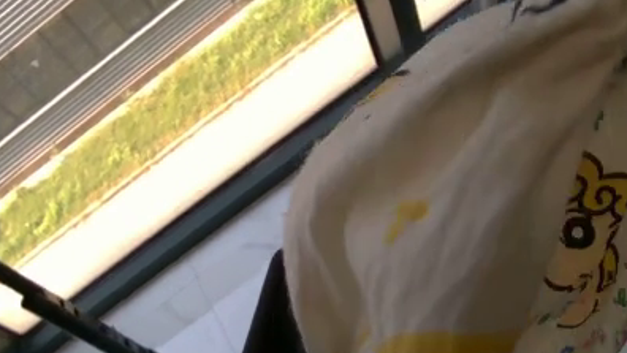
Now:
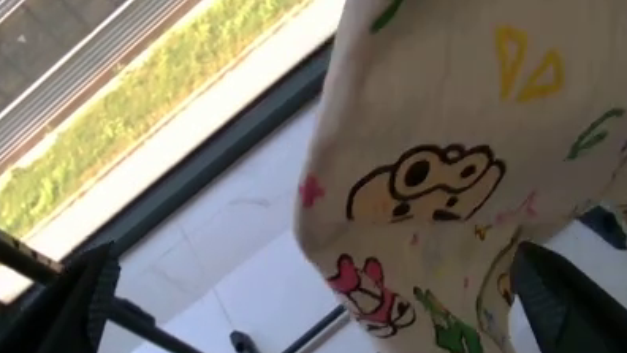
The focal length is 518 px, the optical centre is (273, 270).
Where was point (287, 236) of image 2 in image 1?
hidden
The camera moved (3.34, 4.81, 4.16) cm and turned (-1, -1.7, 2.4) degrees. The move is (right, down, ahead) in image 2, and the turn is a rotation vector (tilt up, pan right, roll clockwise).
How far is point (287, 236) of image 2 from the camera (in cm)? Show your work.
Match in image 1: hidden, so can't triangulate
Estimated depth ≈ 100.5 cm
